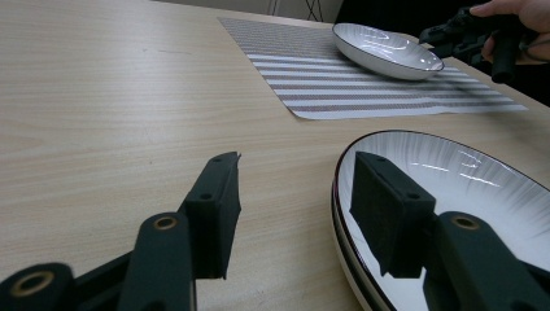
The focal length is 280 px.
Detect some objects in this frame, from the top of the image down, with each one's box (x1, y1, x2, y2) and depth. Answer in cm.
striped placemat: [219, 18, 527, 119]; 37.7 cm
white plate: [332, 23, 444, 80]; 50.0 cm
white plate: [332, 131, 550, 311]; 22.0 cm

